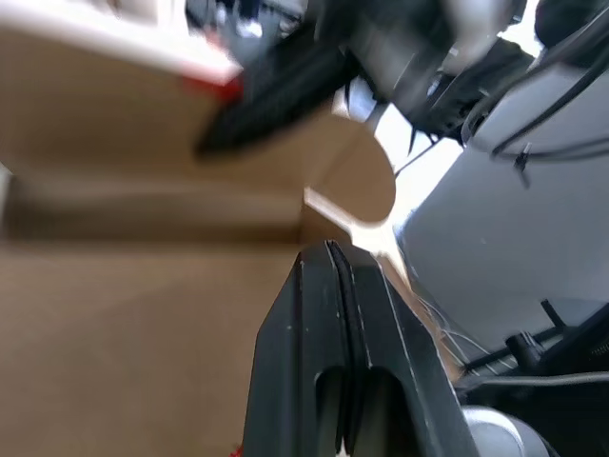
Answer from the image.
the spot at pixel x=178, y=279 z distance from camera:
17.2 cm
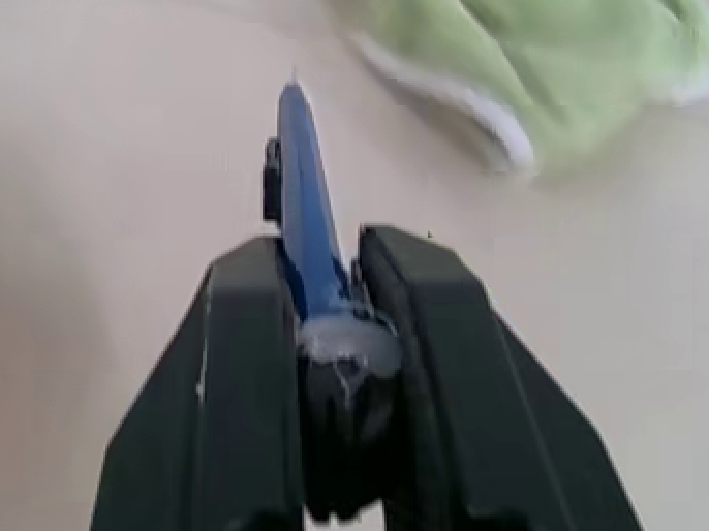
the spot at pixel x=424, y=168 z distance from camera:
32.5 cm
